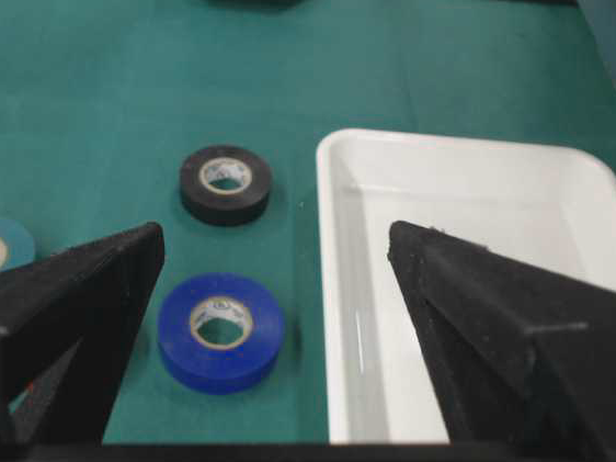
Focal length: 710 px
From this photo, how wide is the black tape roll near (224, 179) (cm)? Around 6.3 cm
